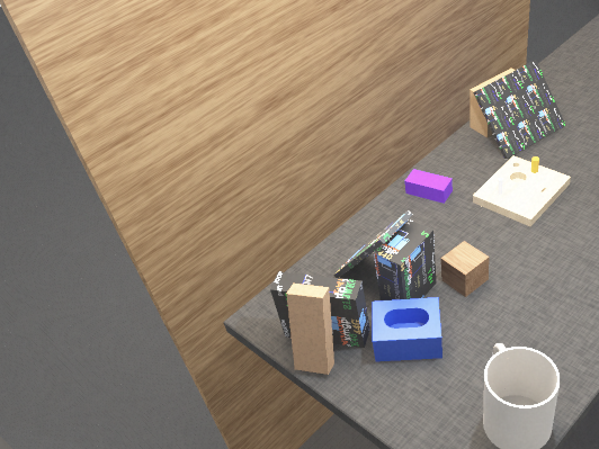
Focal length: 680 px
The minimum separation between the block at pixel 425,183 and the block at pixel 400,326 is 27.4 centimetres.
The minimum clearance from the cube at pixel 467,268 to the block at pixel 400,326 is 6.0 centimetres.
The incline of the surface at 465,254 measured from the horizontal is 0 deg.
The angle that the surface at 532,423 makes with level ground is 90 deg.
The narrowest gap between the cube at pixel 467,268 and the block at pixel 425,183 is 15.8 centimetres.
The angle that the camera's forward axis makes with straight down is 49 deg.
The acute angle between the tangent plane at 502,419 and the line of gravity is 0 deg.
